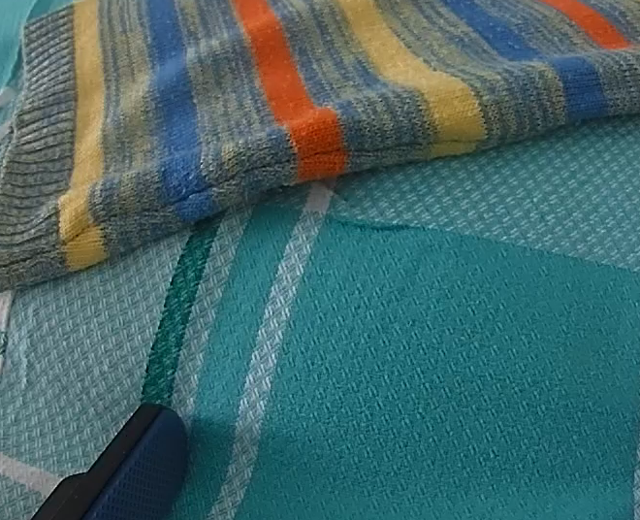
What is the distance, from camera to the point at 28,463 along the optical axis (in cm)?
9.3

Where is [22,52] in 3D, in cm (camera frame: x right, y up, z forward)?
(-9.7, 6.3, 16.6)

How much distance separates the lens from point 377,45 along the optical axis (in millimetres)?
141

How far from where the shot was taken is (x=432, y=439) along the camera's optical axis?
87 mm

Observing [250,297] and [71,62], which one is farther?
[71,62]

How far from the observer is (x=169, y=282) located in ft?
0.36

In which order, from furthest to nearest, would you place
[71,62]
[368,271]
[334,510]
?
[71,62] → [368,271] → [334,510]

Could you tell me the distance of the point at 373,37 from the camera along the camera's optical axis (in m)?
0.14

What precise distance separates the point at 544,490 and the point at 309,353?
4.3 cm

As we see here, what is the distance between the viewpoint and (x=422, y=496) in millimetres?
82

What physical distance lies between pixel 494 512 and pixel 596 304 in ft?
0.14

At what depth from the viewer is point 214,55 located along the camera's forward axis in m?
0.15

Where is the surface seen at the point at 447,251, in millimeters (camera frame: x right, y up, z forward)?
(23, 1, 106)

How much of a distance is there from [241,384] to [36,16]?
0.545ft

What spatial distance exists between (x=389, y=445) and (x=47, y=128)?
0.391ft

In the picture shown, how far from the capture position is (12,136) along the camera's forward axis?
5.75 inches

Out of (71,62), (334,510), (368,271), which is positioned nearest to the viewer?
(334,510)

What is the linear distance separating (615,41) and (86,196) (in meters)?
0.13

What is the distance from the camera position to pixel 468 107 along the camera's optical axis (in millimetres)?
116

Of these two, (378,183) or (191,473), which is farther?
(378,183)

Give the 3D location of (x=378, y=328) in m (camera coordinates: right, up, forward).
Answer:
(0.010, -0.011, 0.099)

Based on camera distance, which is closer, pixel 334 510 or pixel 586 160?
pixel 334 510

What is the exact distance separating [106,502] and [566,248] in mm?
88
